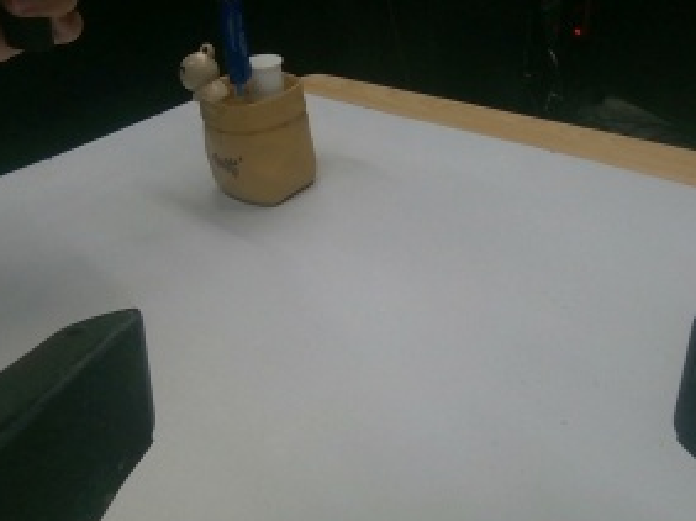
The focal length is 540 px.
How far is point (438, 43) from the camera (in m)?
1.572
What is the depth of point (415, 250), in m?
0.337
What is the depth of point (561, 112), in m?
1.896
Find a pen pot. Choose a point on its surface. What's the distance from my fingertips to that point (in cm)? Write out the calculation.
Where the fingertips would meet: pixel (395, 322), depth ≈ 11.2 cm
Pen pot: pixel (255, 132), depth ≈ 36.4 cm
Ahead = object depth - fingertip depth = 36.4 - 11.2 = 25.2 cm
Right of the fingertips ≈ -7.5 cm
Down from the fingertips ≈ -11.4 cm
Distance = √(ahead² + right² + down²) = √(25.2² + (-7.5)² + (-11.4)²) = 28.7 cm
